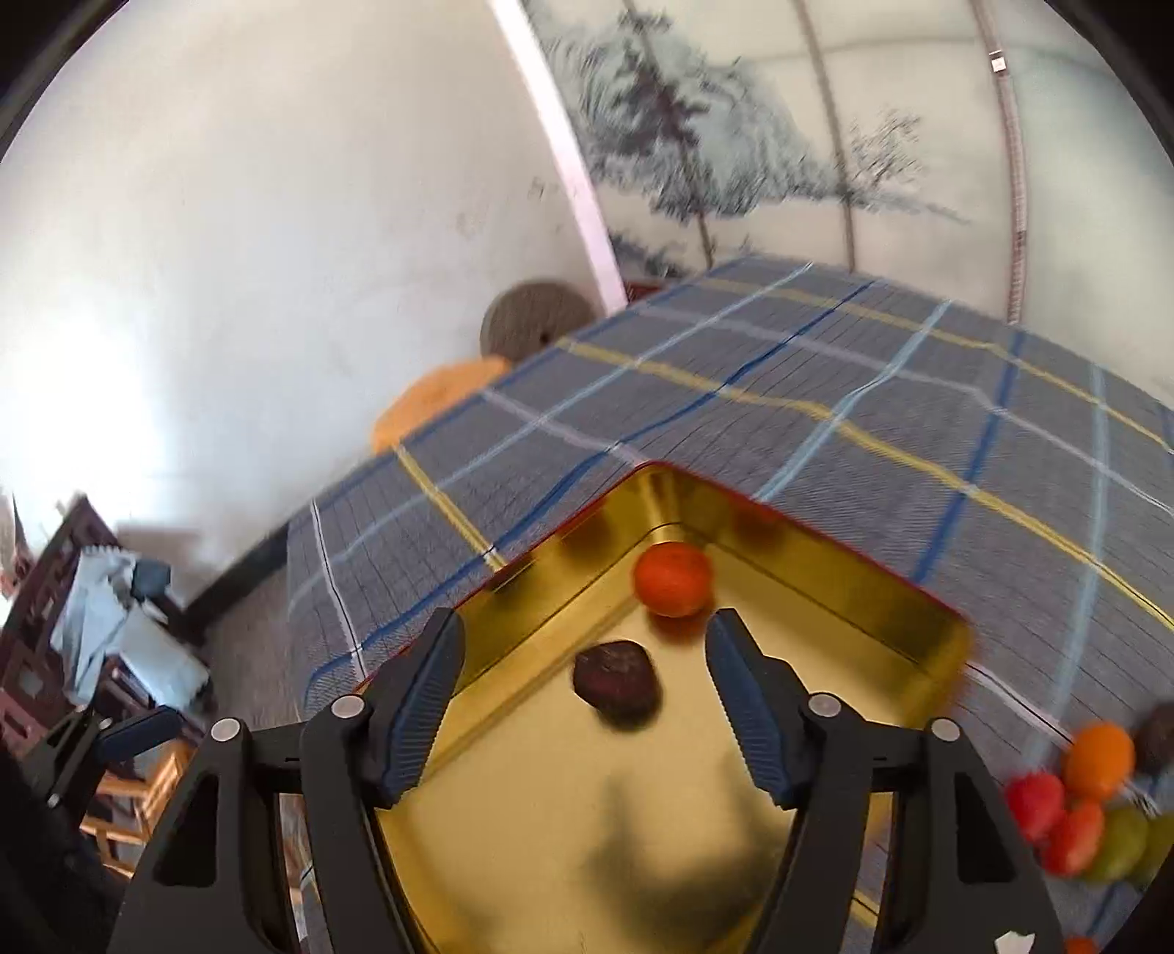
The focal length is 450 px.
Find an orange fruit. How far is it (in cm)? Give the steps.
Pixel: (674, 574)
Edges: (633, 579), (712, 579)
Size in pixels = 712 − 633 = 79 px
Actual size ≈ 3.6 cm
Depth = focal length × actual size / size in pixels = 450 × 3.6 / 79 = 20.5 cm
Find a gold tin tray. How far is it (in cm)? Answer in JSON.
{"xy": [548, 829], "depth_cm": 14.9}
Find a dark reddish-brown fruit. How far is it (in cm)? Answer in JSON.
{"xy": [613, 677], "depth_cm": 17.1}
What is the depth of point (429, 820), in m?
0.16
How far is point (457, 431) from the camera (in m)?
0.42
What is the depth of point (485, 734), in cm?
19.0
